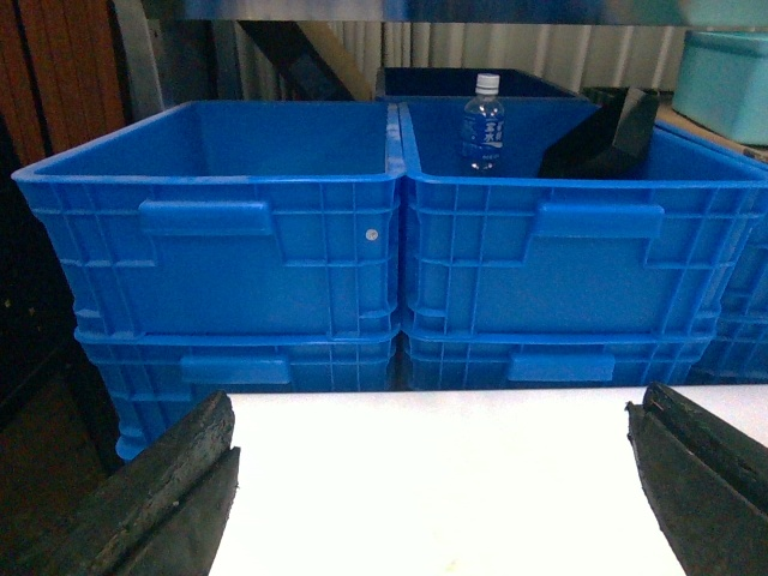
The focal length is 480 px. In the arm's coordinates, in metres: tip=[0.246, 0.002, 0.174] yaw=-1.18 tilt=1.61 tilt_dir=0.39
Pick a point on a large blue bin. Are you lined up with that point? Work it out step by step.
Large blue bin: pixel (225, 219)
Where the gripper would land, going straight down: below the image
Offset right in the image ≈ -0.143 m
Offset up in the image ≈ 0.290 m
Image right, in the arm's axes = (cos(yaw), sin(yaw)) = (cos(-1.18), sin(-1.18)) = (0.381, -0.925)
Image up, in the arm's axes = (-sin(yaw), cos(yaw)) = (0.925, 0.381)
Move = offset right × image right + offset up × image up = -0.143 × (0.381, -0.925) + 0.290 × (0.925, 0.381) = (0.214, 0.243) m
Goal = tip + move = (0.246, 0.002) + (0.214, 0.243) = (0.460, 0.245) m
Length of the move = √(0.214² + 0.243²) = 0.324 m
Lined up (within 0.02 m)? 0.324 ≥ 0.02, so no
